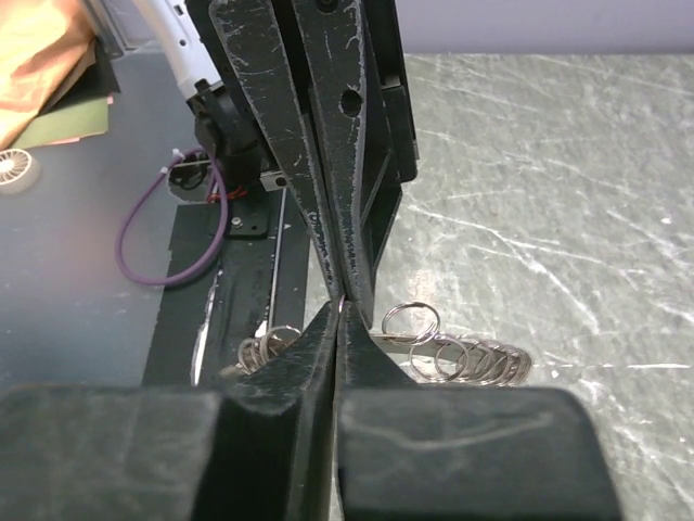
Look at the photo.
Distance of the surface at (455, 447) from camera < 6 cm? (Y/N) Y
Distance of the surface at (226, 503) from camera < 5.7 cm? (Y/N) Y
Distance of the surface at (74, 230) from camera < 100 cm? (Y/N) Y
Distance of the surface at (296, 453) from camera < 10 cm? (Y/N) Y
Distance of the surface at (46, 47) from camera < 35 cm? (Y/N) N
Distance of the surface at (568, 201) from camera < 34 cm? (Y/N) N
